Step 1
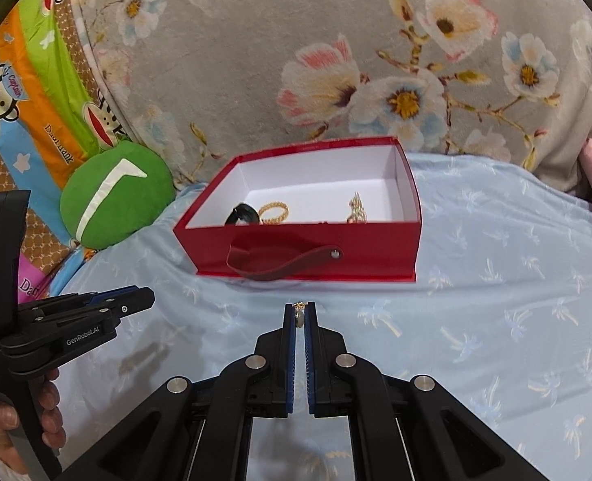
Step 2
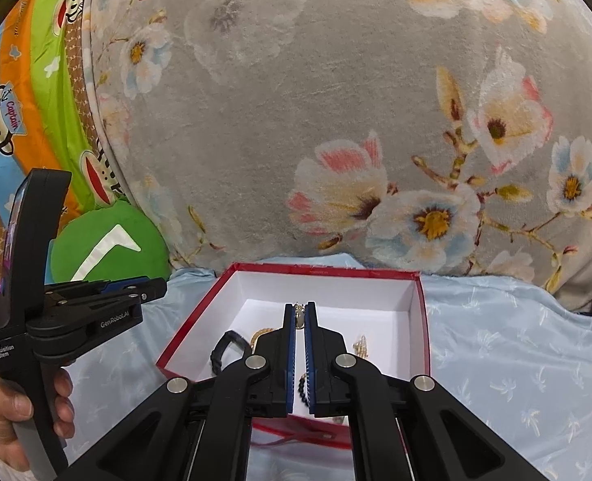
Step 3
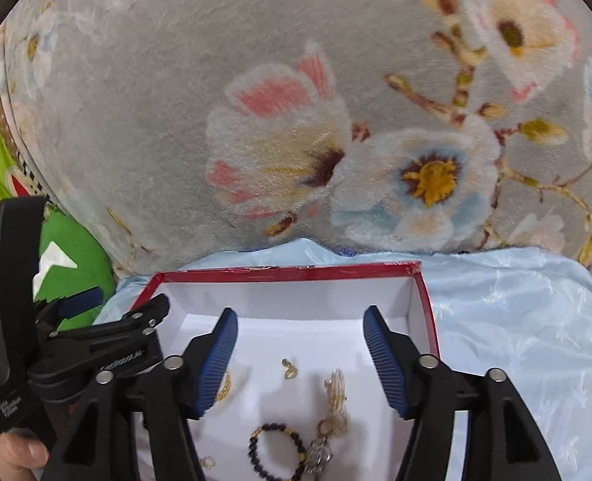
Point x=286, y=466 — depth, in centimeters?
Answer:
16.3 cm
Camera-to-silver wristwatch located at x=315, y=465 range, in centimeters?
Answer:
15.2 cm
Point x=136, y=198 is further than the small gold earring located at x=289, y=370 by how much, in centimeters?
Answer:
7.5 cm
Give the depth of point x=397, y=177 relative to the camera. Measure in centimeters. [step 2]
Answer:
36.6 cm
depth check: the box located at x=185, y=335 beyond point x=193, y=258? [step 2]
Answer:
No
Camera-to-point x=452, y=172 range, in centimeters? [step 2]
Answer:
32.6 cm
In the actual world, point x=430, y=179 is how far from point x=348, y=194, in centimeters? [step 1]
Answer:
16.5 cm
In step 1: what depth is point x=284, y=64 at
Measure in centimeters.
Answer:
40.5 cm
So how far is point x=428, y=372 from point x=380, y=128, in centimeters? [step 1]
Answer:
46.6 cm
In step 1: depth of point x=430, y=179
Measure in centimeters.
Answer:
42.3 cm
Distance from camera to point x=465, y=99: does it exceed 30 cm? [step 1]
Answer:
Yes
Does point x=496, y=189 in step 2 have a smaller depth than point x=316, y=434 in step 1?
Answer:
No
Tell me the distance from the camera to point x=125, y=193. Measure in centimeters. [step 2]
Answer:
58.5 cm
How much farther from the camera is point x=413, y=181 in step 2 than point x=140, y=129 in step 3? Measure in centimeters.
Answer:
11.5 cm
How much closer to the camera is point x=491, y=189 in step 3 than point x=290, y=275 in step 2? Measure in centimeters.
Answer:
19.3 cm
